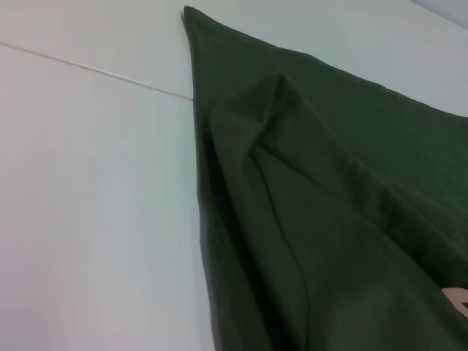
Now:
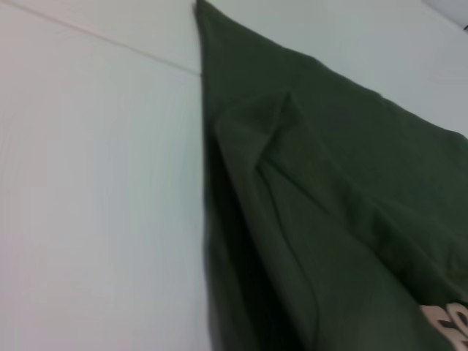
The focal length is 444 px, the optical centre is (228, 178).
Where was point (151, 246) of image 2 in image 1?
[139, 295]
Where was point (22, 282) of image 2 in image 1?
out of view
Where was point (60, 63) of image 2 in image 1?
[44, 100]
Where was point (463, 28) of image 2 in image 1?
out of view
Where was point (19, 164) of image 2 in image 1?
out of view
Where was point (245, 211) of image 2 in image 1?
[252, 247]
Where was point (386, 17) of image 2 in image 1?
[406, 37]
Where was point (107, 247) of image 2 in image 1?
[86, 299]
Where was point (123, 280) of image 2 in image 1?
[104, 337]
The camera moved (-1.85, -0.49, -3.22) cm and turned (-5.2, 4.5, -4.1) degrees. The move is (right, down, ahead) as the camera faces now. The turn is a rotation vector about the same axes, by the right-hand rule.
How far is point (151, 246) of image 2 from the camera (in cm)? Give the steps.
Same point in image 1: (139, 295)
Lens distortion: small
With the camera's turn undone = (139, 295) rotated by (5.2, -4.5, 4.1) degrees = (97, 247)
Disparity in x = 97 - 151 = -54 px
Pixels from centre = 97 - 228 = -131 px
Depth = (focal length * move right - pixels from centre * move ahead) / disparity = (444 * (-1.85) - (-131) * (-3.22)) / (-54) = (-821.4 - 421.82) / (-54) = -1243.22 / (-54) = 23.0 cm
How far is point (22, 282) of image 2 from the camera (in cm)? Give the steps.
Same point in image 1: out of view, so can't triangulate
Depth: about 19.0 cm
